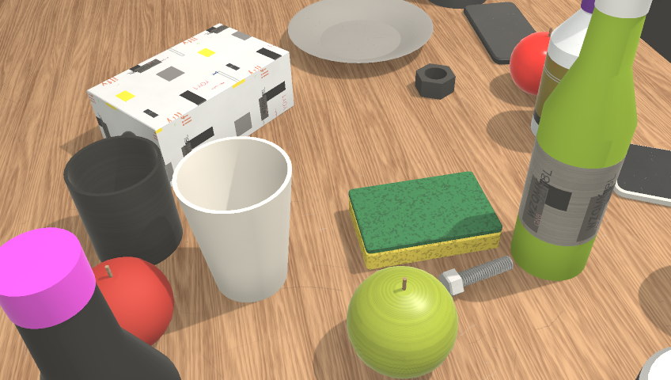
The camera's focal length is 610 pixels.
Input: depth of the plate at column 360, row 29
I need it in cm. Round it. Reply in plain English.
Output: Roughly 79cm from the viewpoint.
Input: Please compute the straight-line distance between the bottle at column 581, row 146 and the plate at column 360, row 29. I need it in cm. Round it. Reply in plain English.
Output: approx 45cm
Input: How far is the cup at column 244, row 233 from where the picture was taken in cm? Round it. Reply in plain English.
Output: It's roughly 41cm from the lens.
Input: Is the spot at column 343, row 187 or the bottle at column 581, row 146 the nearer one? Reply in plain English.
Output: The bottle at column 581, row 146 is nearer the lens.
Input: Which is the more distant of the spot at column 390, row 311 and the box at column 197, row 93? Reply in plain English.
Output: The box at column 197, row 93 is deeper.
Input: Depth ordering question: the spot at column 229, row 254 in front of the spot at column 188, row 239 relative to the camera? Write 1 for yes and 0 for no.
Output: 1
